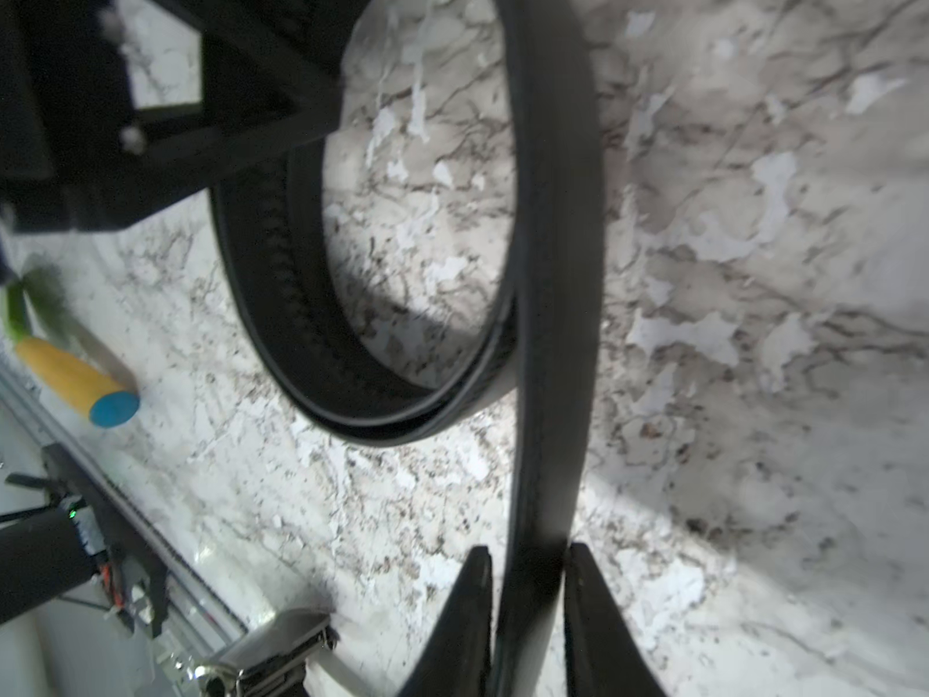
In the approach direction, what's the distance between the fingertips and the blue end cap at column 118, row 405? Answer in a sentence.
Looking down the gripper's axis, the fingertips are behind the blue end cap at column 118, row 405 by 0.15 m.
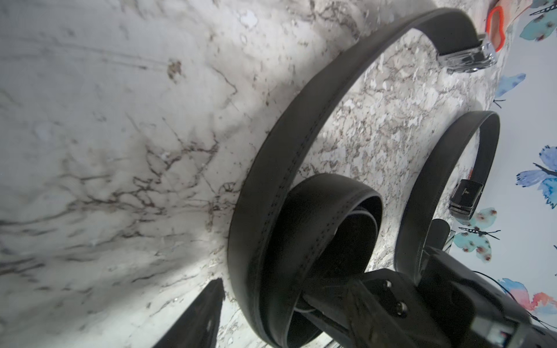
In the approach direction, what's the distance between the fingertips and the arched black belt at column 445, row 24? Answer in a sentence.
Looking down the gripper's axis, the fingertips are behind the arched black belt at column 445, row 24 by 0.15 m.
